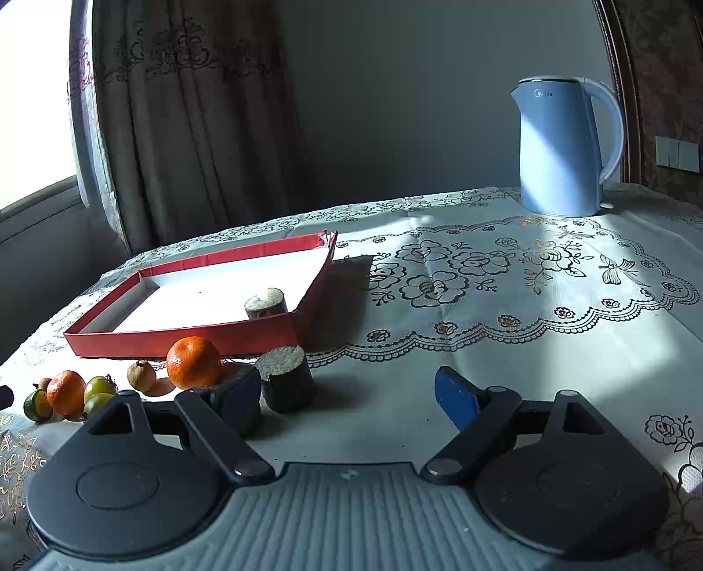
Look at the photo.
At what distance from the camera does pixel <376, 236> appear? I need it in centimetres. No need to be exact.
47
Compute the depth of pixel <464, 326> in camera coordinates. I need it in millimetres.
239
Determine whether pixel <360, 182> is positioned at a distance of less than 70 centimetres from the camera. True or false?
false
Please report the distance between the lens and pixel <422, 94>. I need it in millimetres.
1106
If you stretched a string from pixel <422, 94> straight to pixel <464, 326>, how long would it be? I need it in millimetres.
1200
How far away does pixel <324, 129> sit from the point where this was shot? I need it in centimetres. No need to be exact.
127
